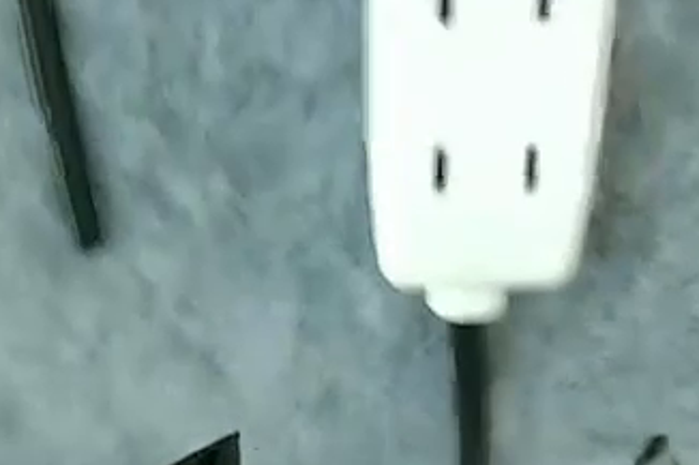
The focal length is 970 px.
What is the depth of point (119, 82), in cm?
14.1
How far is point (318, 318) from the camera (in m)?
0.155
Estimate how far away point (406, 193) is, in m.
0.130
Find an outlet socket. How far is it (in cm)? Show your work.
Position in the image: (489, 88)
Edges: (365, 110), (605, 110)
Size in the image = 605 - 365 = 240 px
Actual size ≈ 3.0 cm
Depth = focal length * actual size / size in the image = 970 * 3.0 / 240 = 12.1 cm
